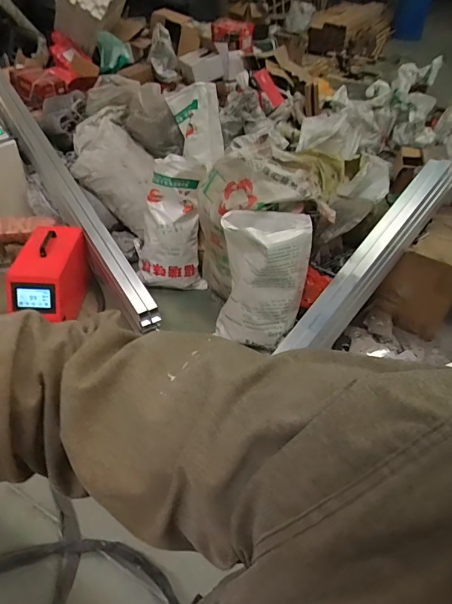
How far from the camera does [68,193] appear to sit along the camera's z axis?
2337 mm

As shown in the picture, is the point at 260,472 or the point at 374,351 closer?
the point at 260,472

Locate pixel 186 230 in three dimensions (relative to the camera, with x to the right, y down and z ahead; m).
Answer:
(-0.208, -0.373, 2.170)

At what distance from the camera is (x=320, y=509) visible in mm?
177

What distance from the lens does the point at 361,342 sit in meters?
2.145

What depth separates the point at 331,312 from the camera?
1.695 meters

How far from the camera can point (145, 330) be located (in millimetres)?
2010

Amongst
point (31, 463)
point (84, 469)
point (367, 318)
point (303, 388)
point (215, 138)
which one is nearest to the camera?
point (303, 388)

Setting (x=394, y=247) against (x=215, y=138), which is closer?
(x=394, y=247)

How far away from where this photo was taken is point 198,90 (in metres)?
2.287

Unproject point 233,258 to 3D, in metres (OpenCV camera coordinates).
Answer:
(0.035, -0.202, 1.928)

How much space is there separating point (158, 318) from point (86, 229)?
2.168 ft

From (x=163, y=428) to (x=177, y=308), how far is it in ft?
6.971

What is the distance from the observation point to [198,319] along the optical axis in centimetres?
235.3

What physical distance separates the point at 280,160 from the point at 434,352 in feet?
4.300

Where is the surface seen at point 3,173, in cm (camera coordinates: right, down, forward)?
(-130.9, -75.3, 243.5)

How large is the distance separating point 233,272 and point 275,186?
44.3 centimetres

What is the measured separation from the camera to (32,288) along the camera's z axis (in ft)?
6.326

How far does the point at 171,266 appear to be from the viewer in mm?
2272

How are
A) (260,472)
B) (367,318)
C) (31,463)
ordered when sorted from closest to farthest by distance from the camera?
1. (260,472)
2. (31,463)
3. (367,318)

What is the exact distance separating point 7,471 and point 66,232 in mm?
2022

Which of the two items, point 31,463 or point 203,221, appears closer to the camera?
point 31,463

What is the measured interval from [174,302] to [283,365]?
83.48 inches
